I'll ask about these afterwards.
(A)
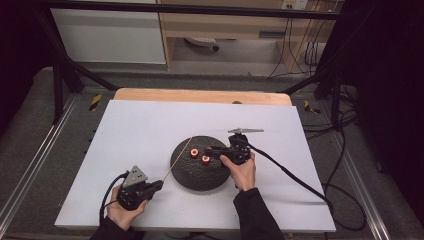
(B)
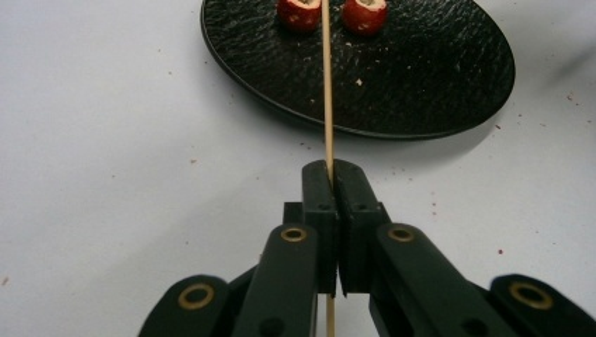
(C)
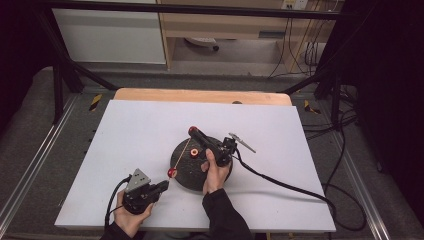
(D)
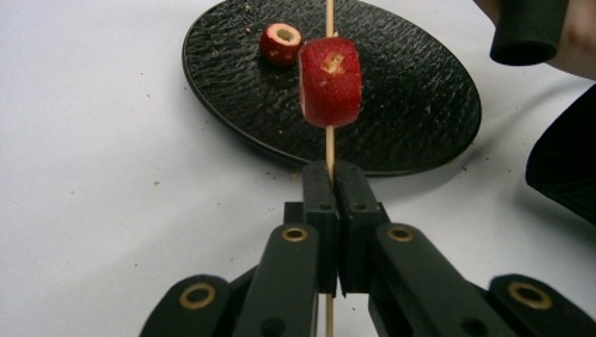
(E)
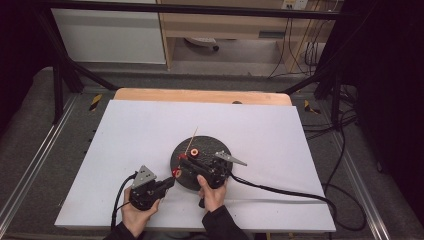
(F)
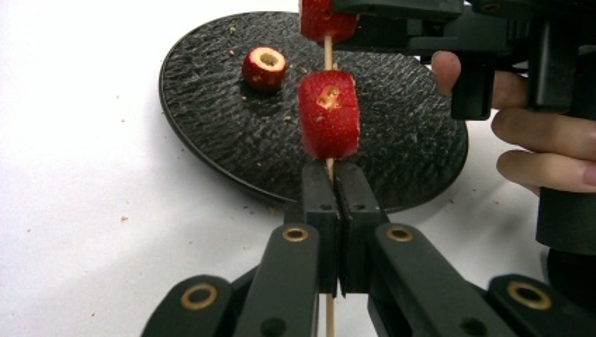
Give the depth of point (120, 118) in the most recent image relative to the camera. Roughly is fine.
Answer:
The camera is 0.19 meters from point (120, 118) in the most recent image.
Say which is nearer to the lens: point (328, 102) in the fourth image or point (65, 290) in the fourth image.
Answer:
Point (328, 102) in the fourth image is closest.
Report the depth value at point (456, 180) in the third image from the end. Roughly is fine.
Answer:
About 0.19 meters.
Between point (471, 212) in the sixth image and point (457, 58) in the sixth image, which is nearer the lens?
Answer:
Point (457, 58) in the sixth image, it seems.
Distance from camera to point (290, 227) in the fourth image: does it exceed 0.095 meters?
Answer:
no
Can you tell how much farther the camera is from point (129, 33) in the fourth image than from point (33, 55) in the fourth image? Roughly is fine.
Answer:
Depth difference is 0.03 meters.
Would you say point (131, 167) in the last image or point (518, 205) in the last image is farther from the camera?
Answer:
Farther: point (518, 205) in the last image
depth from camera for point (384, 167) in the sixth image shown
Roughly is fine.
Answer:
Maybe 0.18 meters.
